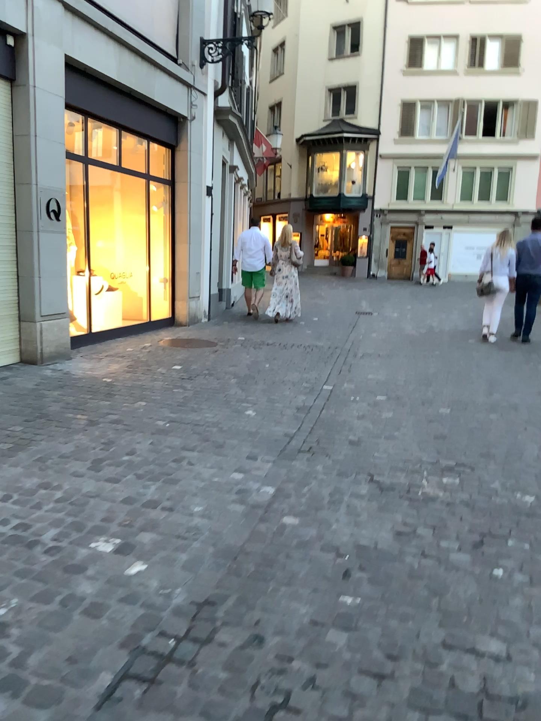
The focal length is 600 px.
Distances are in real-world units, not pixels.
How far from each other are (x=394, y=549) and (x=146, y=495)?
130 cm

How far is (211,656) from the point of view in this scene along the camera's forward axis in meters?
1.95

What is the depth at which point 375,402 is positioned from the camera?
4984mm

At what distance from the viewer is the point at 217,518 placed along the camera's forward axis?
293cm

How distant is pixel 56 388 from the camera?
4.95 meters

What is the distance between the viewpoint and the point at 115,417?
4.39m

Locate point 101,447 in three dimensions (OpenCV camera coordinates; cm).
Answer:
(-106, 60, 377)

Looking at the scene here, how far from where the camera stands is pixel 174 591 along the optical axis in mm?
2301

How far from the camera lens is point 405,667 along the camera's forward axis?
1.88 meters

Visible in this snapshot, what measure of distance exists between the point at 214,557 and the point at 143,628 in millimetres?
526

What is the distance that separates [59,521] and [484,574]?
1901 mm

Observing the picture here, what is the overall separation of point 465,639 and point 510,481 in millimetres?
1563

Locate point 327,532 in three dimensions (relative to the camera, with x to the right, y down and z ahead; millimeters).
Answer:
(268, 839, 2791)

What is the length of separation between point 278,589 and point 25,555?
107 cm

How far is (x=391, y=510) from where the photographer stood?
3025 mm

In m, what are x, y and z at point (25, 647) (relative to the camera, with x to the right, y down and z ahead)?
(-0.80, 0.96, 1.95)

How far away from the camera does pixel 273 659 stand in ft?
6.32
